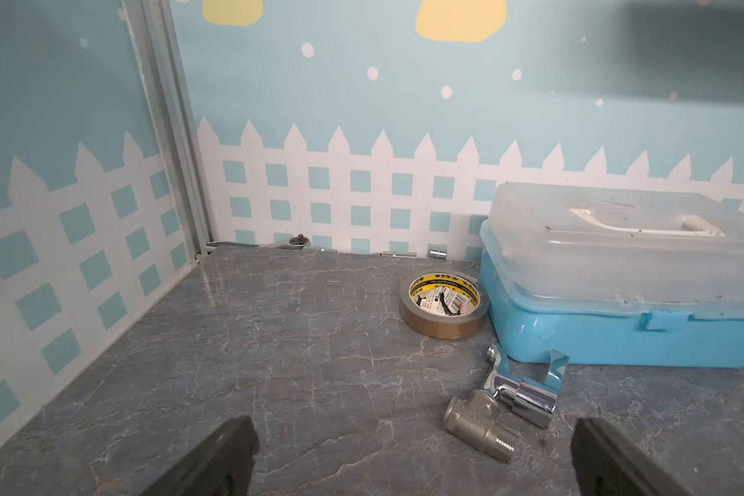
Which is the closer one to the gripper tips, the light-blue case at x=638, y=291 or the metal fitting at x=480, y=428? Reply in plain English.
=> Looking at the light-blue case at x=638, y=291 and the metal fitting at x=480, y=428, the one closer to the robot's fingers is the metal fitting.
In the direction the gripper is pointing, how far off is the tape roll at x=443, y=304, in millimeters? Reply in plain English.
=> The forward offset of the tape roll at x=443, y=304 from the gripper's fingertips along the gripper's pointing direction is 243 mm.
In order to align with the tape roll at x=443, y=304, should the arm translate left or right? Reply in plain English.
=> To reach the tape roll at x=443, y=304, the hand has to go right.
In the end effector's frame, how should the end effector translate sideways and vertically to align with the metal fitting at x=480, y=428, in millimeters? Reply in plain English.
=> Aligning the claw with the metal fitting at x=480, y=428 in the gripper frame takes 52 mm right and 125 mm down.
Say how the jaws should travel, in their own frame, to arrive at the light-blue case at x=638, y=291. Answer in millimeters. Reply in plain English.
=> In the end effector's own frame, reaching the light-blue case at x=638, y=291 takes a move of 194 mm right, 67 mm down and 173 mm forward.
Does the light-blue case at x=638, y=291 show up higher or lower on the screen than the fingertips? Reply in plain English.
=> The light-blue case at x=638, y=291 is higher in the photo.
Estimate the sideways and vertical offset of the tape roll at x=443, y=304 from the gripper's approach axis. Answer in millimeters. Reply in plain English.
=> In the gripper frame, pointing the fingers straight at the tape roll at x=443, y=304 calls for a shift of 40 mm right and 129 mm down.
